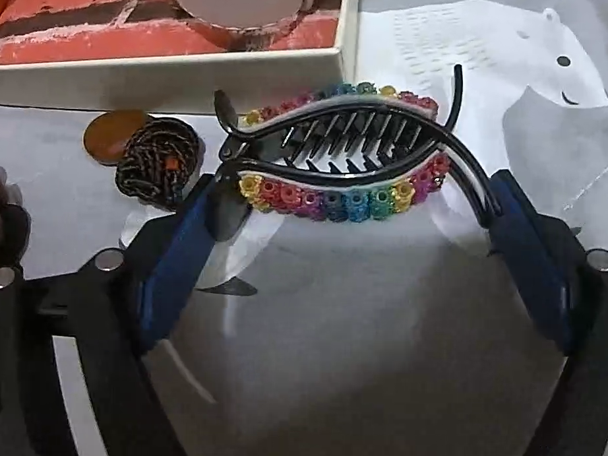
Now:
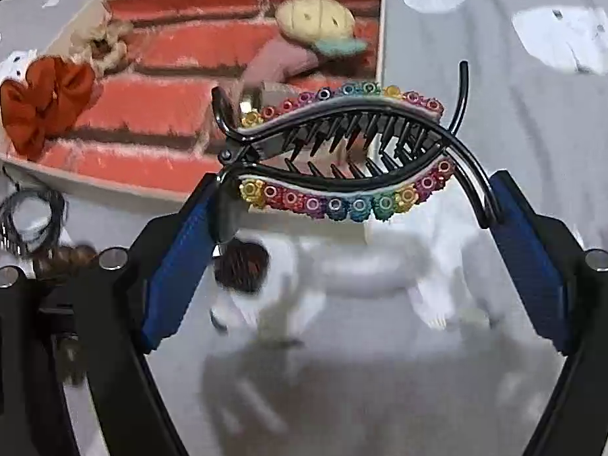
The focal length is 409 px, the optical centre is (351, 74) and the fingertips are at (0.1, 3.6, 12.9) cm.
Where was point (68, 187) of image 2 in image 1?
out of view
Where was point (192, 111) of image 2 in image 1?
out of view
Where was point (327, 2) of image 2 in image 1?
out of view
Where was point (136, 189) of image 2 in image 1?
[43, 66]
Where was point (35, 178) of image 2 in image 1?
out of view
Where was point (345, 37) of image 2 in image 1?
out of view
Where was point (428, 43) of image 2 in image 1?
out of view
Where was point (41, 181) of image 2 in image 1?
out of view
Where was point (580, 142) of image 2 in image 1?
out of view
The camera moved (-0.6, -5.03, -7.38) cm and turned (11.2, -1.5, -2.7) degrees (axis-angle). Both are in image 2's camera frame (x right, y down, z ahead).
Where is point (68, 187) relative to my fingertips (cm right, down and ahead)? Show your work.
Match in image 1: out of view, so can't triangulate
Depth by eye ≈ 22.4 cm
Right of the camera ≈ -19.6 cm
Down from the camera ≈ 7.8 cm
Offset = (right, down, depth) - fingertips = (-19.6, 7.8, 22.4) - (0.1, 3.6, 12.9) = (-19.7, 4.2, 9.5) cm
Would closing now pinch that exact spot? no
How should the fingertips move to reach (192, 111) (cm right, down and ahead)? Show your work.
Match in image 1: out of view, so can't triangulate
Depth by eye ≈ 29.3 cm
Right of the camera ≈ -12.1 cm
Down from the camera ≈ 2.8 cm
Offset = (right, down, depth) - fingertips = (-12.1, 2.8, 29.3) - (0.1, 3.6, 12.9) = (-12.2, -0.8, 16.4) cm
Would closing now pinch that exact spot? no
